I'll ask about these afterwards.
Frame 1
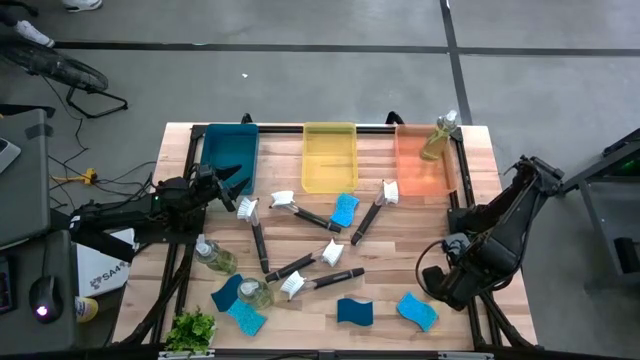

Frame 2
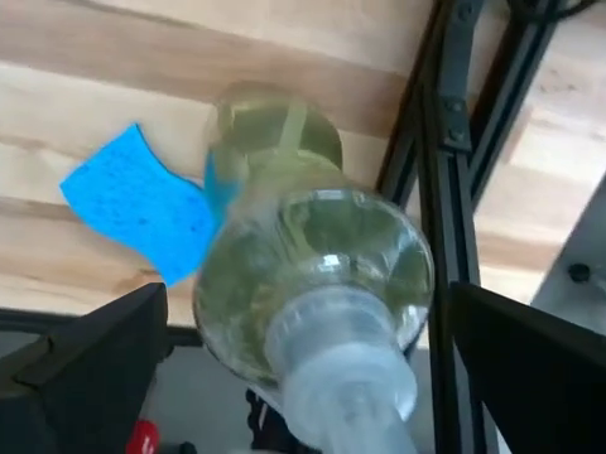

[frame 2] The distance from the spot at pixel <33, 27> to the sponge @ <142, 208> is 12.3 centimetres.
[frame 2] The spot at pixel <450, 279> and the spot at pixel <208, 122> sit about 17.3 centimetres from each other.
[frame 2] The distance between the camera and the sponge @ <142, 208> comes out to 27.2 centimetres.
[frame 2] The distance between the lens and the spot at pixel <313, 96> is 27.0 centimetres.
